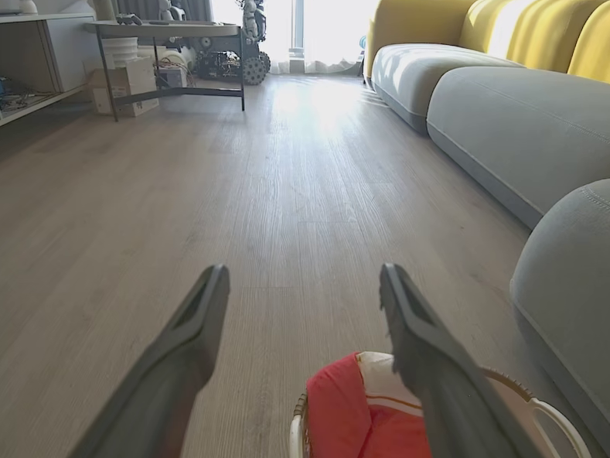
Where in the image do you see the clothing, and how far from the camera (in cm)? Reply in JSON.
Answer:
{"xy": [364, 442], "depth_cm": 44.9}

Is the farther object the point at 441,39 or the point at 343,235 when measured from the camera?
the point at 441,39

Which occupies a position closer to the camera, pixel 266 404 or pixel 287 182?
pixel 266 404

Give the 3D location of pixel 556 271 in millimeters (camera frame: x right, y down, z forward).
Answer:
(384, 65, 561)

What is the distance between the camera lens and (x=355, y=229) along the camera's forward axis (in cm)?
111.1

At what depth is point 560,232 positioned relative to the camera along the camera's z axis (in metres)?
0.56

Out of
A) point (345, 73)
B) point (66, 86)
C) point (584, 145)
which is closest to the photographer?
point (584, 145)

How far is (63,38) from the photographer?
183.0 centimetres

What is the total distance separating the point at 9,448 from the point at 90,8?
9.607 feet

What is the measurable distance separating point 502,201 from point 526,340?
67.6 centimetres

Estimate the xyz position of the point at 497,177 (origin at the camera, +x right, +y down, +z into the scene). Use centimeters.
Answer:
(61.2, -16.4, 118.4)

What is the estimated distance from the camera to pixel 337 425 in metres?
0.44

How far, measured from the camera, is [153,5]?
3187mm

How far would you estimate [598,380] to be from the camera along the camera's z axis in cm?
47.8

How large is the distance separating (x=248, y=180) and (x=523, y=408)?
115.7cm

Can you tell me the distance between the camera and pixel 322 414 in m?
0.44

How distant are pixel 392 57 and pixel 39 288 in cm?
224.4

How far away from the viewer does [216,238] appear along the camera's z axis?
3.468ft
